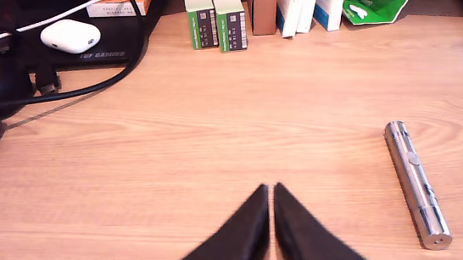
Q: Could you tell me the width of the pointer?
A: 2cm
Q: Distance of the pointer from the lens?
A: 26cm
